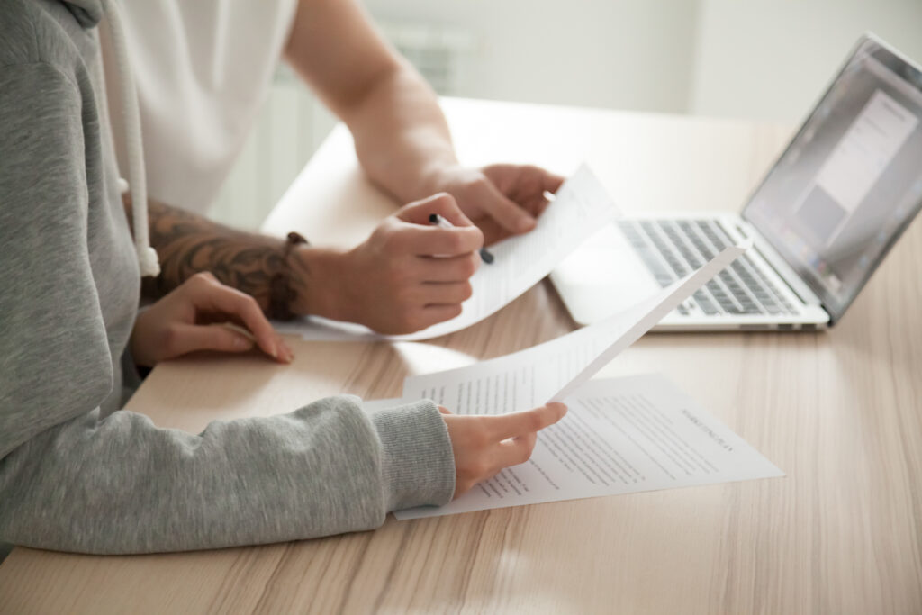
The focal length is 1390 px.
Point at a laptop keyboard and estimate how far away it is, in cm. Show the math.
Location: (691, 255)
Endpoints: (619, 221), (793, 313)
Apparent size = sqrt((793 - 619)^2 + (313 - 221)^2) = 197 px
Physical size ≈ 17.4 cm
Depth = focal length * physical size / apparent size = 1390 * 17.4 / 197 = 122.8 cm
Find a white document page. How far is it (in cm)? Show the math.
Location: (619, 449)
Endpoints: (394, 512), (729, 429)
Apparent size = sqrt((729 - 394)^2 + (512 - 429)^2) = 345 px
Physical size ≈ 24.6 cm
Depth = focal length * physical size / apparent size = 1390 * 24.6 / 345 = 99.1 cm
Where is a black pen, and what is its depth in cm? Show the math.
Location: (449, 225)
Endpoints: (429, 214), (492, 261)
Apparent size = sqrt((492 - 429)^2 + (261 - 214)^2) = 79 px
Physical size ≈ 6.4 cm
Depth = focal length * physical size / apparent size = 1390 * 6.4 / 79 = 112.6 cm
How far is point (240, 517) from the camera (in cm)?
89.6
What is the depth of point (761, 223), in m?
1.287
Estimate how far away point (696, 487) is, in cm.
96.3
